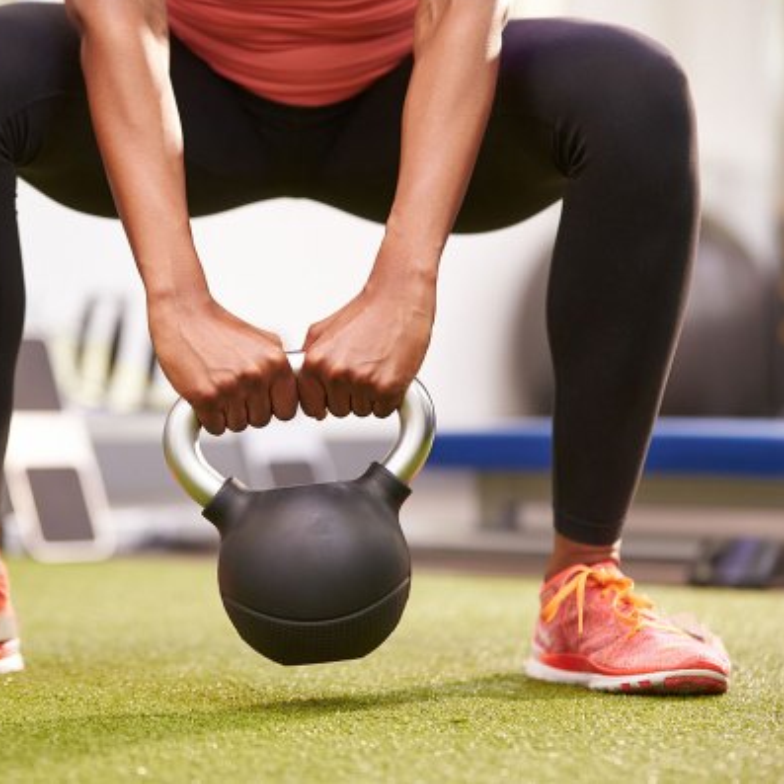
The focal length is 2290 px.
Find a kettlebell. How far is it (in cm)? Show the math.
Location: (311, 544)
Opposite edges: (164, 453), (405, 603)
Apparent size = sqrt((405 - 164)^2 + (603 - 453)^2) = 284 px
Physical size ≈ 19.1 cm
Depth = focal length * physical size / apparent size = 2290 * 19.1 / 284 = 154.0 cm
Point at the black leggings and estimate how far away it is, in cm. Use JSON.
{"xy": [249, 153], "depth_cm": 185.0}
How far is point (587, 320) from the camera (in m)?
1.76
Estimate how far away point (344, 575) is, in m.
1.52
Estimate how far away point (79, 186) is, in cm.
188.2
